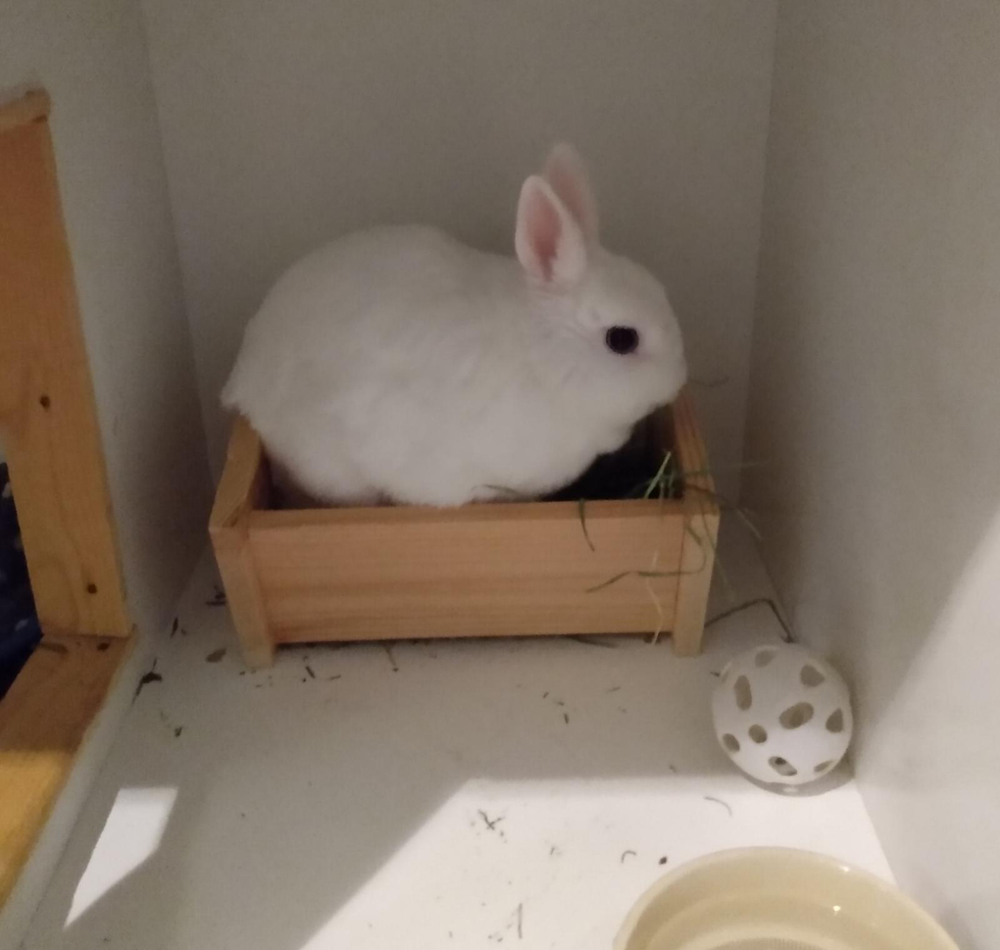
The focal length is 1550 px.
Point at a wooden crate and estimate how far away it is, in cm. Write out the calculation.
Position in the image: (465, 561)
Edge pixels: (221, 569), (713, 553)
Size in pixels = √((713 − 221)² + (569 − 553)²) = 492 px
True size ≈ 26.2 cm
Depth = focal length × true size ÷ size in pixels = 1550 × 26.2 ÷ 492 = 82.5 cm
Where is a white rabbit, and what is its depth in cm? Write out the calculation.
Position in the image: (459, 357)
Edge pixels: (227, 405), (671, 313)
Size in pixels = √((671 − 227)² + (405 − 313)²) = 453 px
True size ≈ 23.9 cm
Depth = focal length × true size ÷ size in pixels = 1550 × 23.9 ÷ 453 = 81.8 cm
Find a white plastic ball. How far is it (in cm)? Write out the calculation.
Position in the image: (782, 714)
Edge pixels: (731, 662), (834, 767)
Size in pixels = √((834 − 731)² + (767 − 662)²) = 147 px
True size ≈ 7.2 cm
Depth = focal length × true size ÷ size in pixels = 1550 × 7.2 ÷ 147 = 75.9 cm
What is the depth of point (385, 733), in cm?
80.8
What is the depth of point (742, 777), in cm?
77.5
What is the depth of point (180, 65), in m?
0.883
